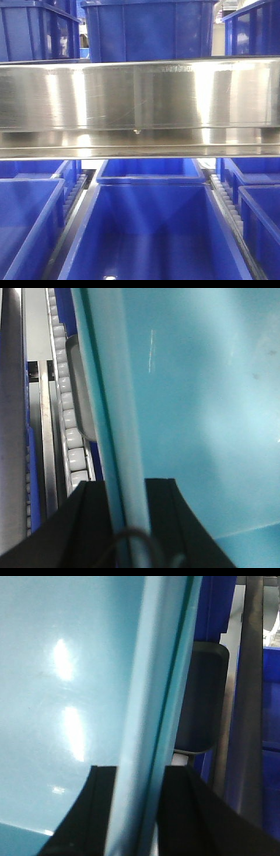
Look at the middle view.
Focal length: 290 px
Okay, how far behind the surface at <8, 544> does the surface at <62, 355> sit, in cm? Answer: 24.6 centimetres
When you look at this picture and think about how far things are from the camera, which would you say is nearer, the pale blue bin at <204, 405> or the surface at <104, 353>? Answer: The surface at <104, 353>
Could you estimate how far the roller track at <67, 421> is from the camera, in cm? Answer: 46.0 centimetres
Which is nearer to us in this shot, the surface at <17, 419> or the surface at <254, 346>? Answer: The surface at <254, 346>
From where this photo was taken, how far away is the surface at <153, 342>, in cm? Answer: 18.8 centimetres
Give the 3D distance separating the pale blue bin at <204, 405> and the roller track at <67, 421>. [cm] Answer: 30.6 centimetres
